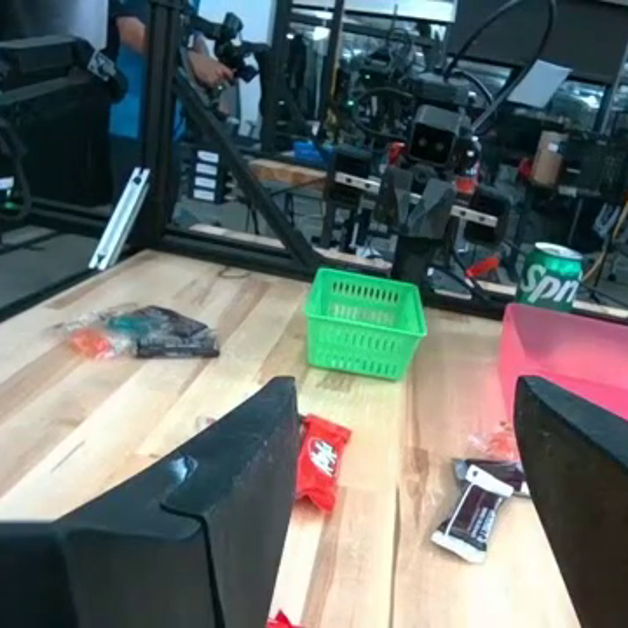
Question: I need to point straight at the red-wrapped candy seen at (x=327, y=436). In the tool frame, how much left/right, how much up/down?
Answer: 4.1 centimeters left, then 17.4 centimeters down

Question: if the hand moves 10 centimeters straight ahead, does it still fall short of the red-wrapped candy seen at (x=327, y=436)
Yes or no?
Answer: Yes

